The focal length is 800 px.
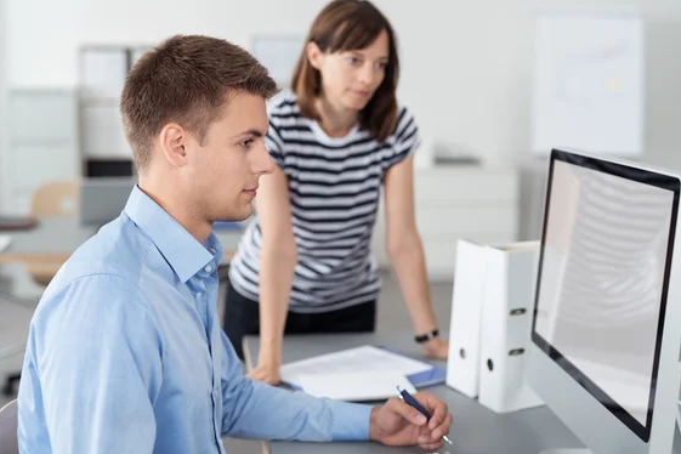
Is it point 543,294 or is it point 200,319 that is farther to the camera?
point 543,294

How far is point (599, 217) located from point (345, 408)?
51 centimetres

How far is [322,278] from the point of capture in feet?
6.41

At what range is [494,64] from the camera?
18.0ft

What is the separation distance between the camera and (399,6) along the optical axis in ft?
17.6

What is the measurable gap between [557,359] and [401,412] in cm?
26

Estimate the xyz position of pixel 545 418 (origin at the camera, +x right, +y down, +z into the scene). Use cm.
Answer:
(37, 34, 143)

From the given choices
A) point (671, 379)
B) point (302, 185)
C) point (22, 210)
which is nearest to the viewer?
point (671, 379)

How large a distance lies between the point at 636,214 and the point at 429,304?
2.81ft

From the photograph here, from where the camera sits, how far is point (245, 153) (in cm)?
109

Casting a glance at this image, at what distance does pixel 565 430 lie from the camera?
1.37m

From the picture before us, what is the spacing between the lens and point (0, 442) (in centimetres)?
110

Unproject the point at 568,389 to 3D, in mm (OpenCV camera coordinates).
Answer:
(351, 249, 1231)

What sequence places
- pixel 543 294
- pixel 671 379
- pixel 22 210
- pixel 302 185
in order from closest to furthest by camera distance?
pixel 671 379, pixel 543 294, pixel 302 185, pixel 22 210

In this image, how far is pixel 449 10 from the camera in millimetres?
5406

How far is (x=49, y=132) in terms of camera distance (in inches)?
191

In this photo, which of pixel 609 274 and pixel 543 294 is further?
pixel 543 294

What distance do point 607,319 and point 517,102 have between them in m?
4.63

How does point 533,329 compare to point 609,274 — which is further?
point 533,329

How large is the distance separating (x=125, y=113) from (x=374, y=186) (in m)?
0.86

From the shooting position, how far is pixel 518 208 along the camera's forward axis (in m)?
5.60

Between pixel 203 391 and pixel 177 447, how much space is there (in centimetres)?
8

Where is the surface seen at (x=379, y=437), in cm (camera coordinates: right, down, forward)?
(6, 34, 130)
